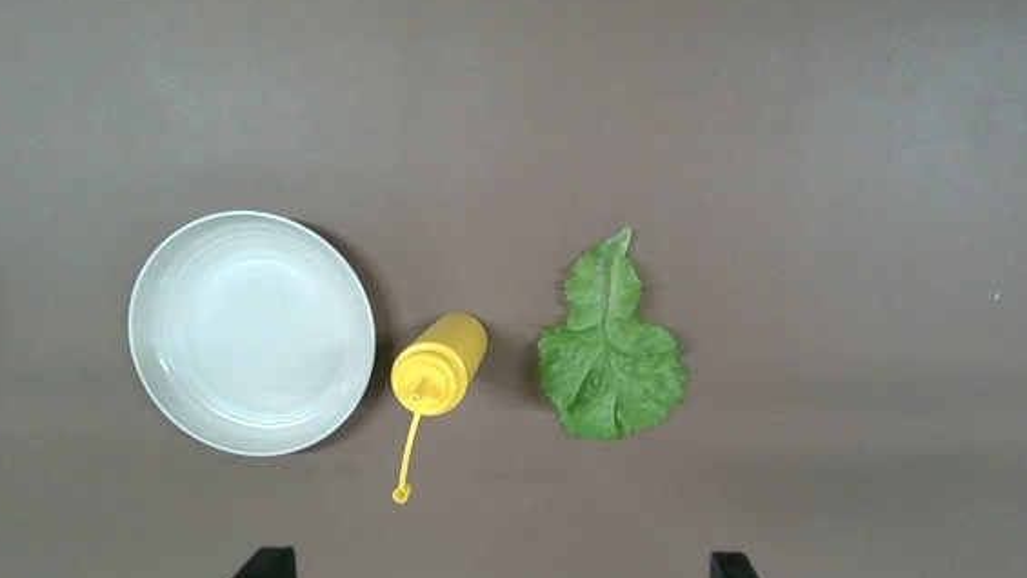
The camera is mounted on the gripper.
> If this photo were printed mirror-reversed across a two-page spread, which page would the white plate located at [251, 326] be on, left or right?
Right.
> Which direction, right or left, would the yellow squeeze bottle located at [433, 373] need to go to end up on the other side of the green lettuce leaf as seen by the camera?
Right.
> For the slowest grab of the white plate located at [251, 326], should the gripper parked at the right or left edge of the picture be used?
Right.
> If you traced a finger across the picture starting from its left side, would it hit the yellow squeeze bottle located at [433, 373] after the green lettuce leaf?
No.
